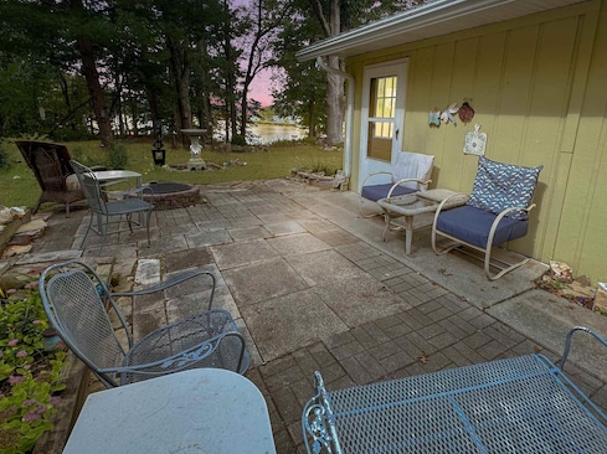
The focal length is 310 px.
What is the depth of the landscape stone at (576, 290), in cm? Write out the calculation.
Endpoints: (562, 287), (593, 299)
Physical size ≈ 28.7 cm
Apparent size = √((593 − 562)² + (299 − 287)²) = 33 px
Depth = focal length × physical size ÷ apparent size = 310 × 28.7 ÷ 33 = 269.6 cm
